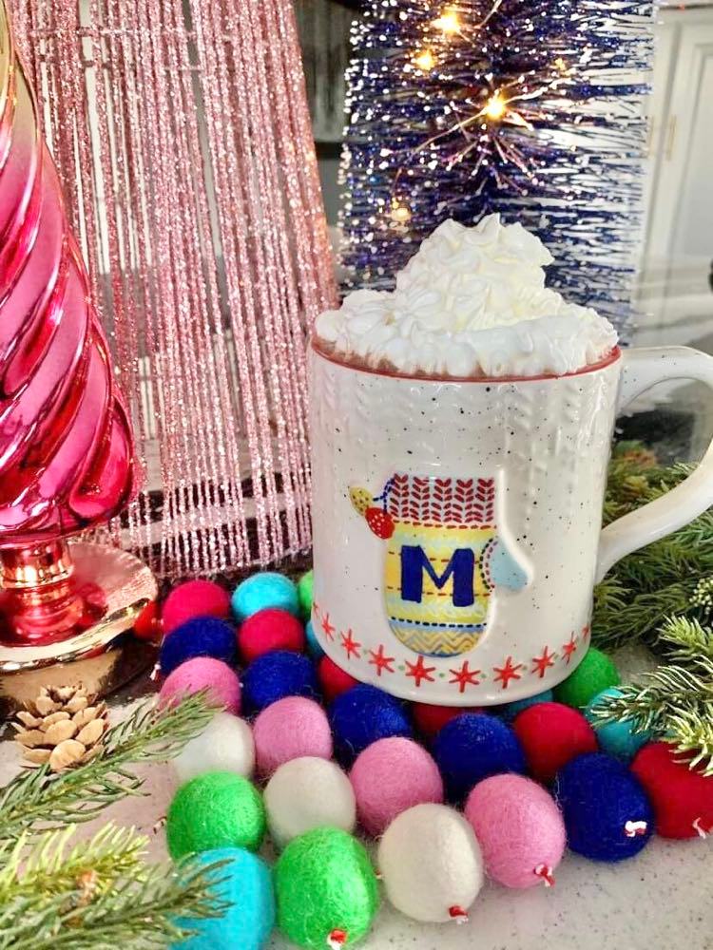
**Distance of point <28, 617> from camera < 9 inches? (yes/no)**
no

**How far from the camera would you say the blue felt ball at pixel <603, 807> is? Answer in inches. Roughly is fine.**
The camera is 12 inches from the blue felt ball at pixel <603, 807>.

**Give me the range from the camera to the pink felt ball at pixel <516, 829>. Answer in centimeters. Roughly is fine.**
28 centimeters, roughly.

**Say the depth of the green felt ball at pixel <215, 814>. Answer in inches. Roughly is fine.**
I'd estimate 11 inches.

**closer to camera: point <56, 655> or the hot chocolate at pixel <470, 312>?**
The hot chocolate at pixel <470, 312>.

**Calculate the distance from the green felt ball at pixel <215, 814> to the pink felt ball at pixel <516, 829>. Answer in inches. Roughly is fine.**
Roughly 3 inches.

